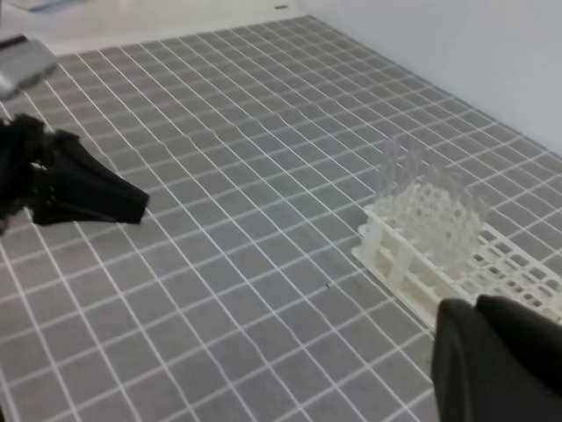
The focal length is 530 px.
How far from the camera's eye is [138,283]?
0.52 metres

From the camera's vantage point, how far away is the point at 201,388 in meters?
0.44

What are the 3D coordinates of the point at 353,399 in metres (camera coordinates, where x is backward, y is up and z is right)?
(-0.447, -0.145, 0.068)

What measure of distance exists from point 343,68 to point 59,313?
0.68 metres

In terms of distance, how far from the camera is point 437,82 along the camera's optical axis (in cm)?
93.7

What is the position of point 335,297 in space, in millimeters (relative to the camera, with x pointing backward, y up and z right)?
(-533, -71, 64)

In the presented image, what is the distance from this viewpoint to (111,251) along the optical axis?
551 millimetres

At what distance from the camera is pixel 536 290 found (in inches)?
18.70

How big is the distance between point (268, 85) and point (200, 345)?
1.722 ft

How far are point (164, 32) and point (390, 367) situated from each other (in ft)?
2.56

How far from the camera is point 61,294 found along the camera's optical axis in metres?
0.50

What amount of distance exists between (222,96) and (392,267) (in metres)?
0.43

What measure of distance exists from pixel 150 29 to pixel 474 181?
0.65 meters

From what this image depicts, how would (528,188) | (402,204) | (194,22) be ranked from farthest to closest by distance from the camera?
(194,22) → (528,188) → (402,204)

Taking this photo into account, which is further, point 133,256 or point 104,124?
point 104,124

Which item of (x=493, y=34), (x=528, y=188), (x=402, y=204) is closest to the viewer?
(x=402, y=204)

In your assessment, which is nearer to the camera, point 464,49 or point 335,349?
point 335,349

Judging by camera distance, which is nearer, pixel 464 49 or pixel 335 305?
pixel 335 305

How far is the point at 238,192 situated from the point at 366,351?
0.26m

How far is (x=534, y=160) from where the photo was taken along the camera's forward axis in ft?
2.56

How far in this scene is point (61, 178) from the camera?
37.5 cm

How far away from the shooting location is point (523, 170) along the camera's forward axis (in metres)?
0.75

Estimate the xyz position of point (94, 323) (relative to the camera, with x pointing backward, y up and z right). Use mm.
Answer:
(-481, -88, -158)
